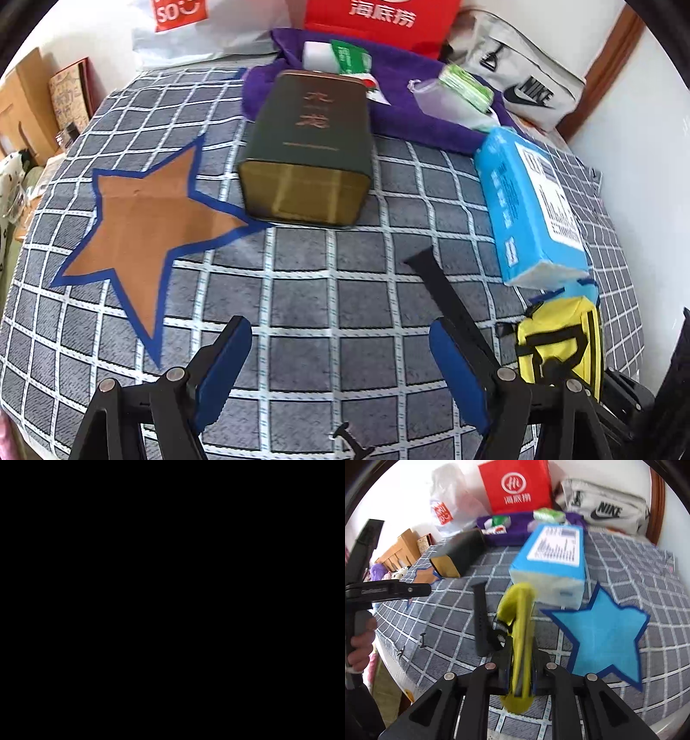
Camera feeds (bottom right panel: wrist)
For this image, determine the depth of the blue star located at (604, 639).

about 0.133 metres

If you measured straight from the blue star located at (604, 639) to point (624, 575) with a ruler, what would you get?

about 0.137 metres

Estimate the real-world distance between point (610, 669) and point (428, 657).

about 0.244 metres

nearer the camera? point (624, 575) or point (610, 669)

point (610, 669)

